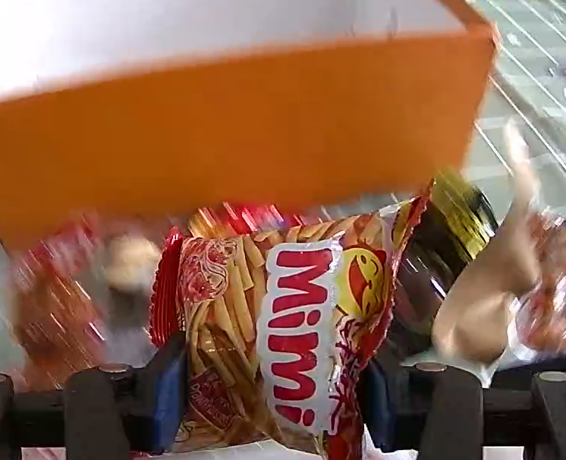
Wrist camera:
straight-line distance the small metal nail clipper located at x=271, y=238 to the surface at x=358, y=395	no small metal nail clipper in this image
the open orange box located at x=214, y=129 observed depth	28 centimetres
